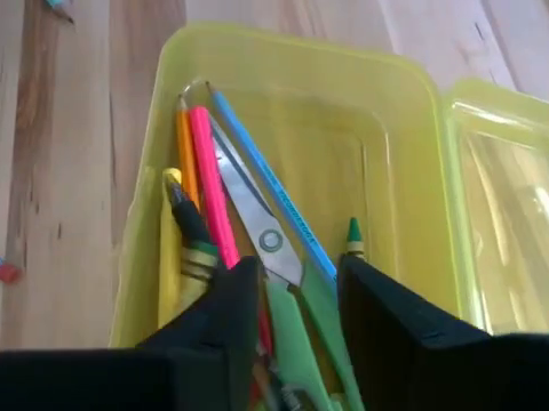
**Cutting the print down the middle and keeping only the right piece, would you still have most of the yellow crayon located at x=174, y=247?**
no

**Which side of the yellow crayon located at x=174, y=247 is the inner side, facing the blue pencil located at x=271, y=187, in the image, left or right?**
right

